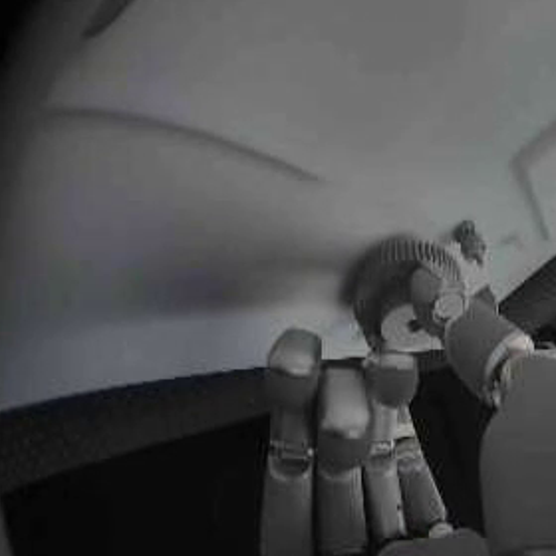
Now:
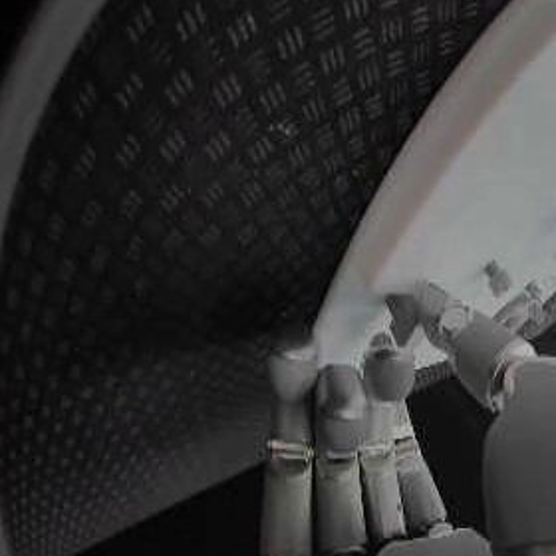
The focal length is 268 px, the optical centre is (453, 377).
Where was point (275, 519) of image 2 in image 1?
on the gripper
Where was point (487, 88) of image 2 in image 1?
out of view
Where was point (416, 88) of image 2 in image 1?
out of view
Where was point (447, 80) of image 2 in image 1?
out of view
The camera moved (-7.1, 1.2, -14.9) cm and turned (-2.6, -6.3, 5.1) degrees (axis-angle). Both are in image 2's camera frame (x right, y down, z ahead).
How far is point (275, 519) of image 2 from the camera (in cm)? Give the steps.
Match in image 1: it moves with the camera, so can't triangulate
Depth ≈ 7.2 cm
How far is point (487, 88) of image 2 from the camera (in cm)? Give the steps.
Match in image 1: out of view, so can't triangulate
Depth ≈ 6.2 cm
